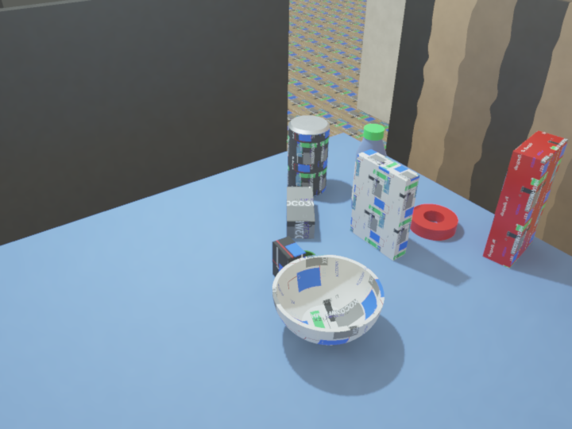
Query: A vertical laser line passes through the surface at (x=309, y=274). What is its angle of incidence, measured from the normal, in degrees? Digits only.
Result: 65
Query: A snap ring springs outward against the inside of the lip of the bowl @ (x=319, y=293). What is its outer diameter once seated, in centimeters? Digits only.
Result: 12
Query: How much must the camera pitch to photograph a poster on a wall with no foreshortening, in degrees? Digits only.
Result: 35
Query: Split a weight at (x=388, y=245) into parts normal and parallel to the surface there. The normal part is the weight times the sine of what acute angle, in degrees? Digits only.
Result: 0
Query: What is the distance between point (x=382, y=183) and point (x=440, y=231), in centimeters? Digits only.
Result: 14
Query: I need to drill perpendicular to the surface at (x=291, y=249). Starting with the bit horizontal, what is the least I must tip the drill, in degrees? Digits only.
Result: 90
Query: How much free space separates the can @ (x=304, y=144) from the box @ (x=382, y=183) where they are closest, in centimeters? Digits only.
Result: 10
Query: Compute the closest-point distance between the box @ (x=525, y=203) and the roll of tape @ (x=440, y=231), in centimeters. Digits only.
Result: 5
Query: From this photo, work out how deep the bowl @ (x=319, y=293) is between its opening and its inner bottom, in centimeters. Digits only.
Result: 5
